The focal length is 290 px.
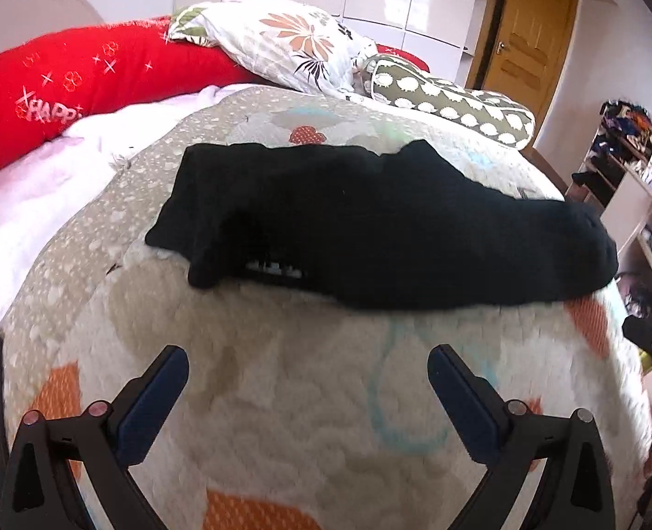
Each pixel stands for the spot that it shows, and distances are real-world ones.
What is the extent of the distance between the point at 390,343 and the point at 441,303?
0.171 ft

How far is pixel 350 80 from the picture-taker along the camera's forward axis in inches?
22.46

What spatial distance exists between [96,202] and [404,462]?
1.118ft

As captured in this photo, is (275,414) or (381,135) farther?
(381,135)

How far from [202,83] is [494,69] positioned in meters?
2.566

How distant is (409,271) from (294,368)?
0.321ft

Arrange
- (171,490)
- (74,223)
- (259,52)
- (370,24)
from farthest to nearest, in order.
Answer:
(370,24), (259,52), (74,223), (171,490)

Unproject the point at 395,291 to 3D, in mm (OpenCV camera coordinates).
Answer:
(46, 17, 185)

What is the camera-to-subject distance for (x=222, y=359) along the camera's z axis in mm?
151

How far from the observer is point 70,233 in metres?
0.186

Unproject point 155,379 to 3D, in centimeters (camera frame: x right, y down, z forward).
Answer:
(-5.6, 3.9, 7.7)

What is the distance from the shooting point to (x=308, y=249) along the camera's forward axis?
178 mm

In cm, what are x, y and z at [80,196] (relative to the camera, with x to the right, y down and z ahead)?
(-26.7, -7.6, 21.9)

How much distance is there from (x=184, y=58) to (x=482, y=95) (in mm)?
666

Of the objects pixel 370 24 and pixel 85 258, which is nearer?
pixel 85 258

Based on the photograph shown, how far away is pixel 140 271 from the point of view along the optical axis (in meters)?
0.179

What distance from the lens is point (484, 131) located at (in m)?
0.506

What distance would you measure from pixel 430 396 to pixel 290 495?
9.9 cm

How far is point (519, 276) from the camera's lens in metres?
0.215

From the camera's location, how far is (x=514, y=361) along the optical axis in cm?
17.4

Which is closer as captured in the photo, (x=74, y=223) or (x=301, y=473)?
(x=301, y=473)

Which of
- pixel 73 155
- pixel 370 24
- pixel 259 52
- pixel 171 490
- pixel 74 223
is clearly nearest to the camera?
pixel 171 490

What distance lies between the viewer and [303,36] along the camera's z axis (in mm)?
456
